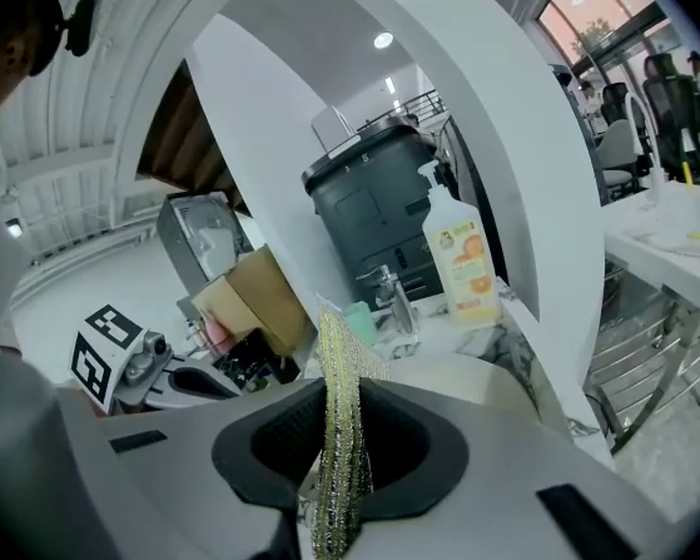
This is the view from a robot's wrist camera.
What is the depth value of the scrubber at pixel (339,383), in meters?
About 0.094 m.
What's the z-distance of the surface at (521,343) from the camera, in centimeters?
About 22.8 cm.
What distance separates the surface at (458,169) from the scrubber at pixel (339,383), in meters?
About 1.165 m.
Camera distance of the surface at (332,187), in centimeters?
About 73.6 cm.
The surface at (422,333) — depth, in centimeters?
About 40.0 cm.
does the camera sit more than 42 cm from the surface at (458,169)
Yes.
